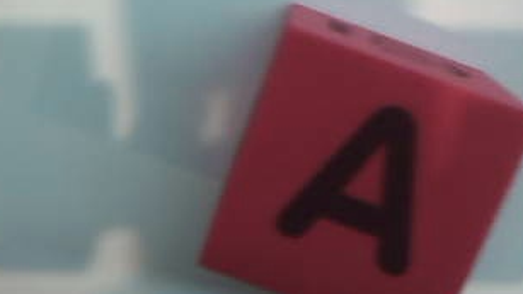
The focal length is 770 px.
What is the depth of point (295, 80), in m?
0.147
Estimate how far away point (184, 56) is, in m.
0.197
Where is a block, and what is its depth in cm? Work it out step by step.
Location: (382, 150)
Edges: (246, 133), (490, 222)
Span in pixels = √((490 - 246)² + (222 - 133)²) = 260 px
Real span ≈ 5.0 cm
Distance = focal length × real span / span in pixels = 770 × 5.0 / 260 = 14.8 cm
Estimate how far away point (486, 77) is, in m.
0.186
